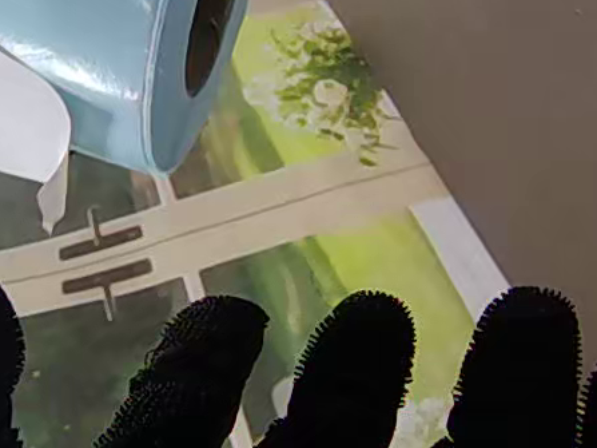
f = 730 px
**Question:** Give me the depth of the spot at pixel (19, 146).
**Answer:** Roughly 16.0 centimeters

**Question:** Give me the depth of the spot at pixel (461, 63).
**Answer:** Roughly 48.6 centimeters

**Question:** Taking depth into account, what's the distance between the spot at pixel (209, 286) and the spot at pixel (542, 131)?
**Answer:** Roughly 25.2 centimeters

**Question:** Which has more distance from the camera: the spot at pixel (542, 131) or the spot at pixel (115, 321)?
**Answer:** The spot at pixel (115, 321)

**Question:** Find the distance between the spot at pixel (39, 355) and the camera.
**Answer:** Roughly 50.7 centimeters

